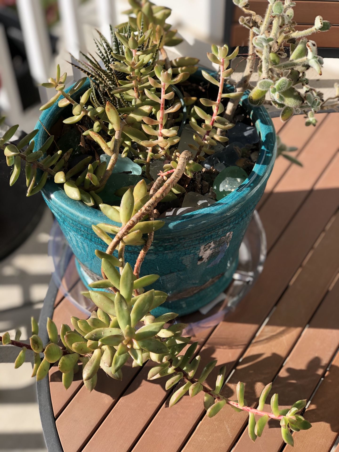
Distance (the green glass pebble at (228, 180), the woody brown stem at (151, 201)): 11.9 centimeters
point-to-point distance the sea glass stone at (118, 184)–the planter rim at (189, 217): 10.3 centimeters
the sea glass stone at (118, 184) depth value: 71.5 centimeters
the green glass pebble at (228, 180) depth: 71.5 centimeters
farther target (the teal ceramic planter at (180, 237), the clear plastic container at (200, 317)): the clear plastic container
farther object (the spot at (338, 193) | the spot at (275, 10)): the spot at (338, 193)
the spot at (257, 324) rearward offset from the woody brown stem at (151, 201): 20.9 centimeters
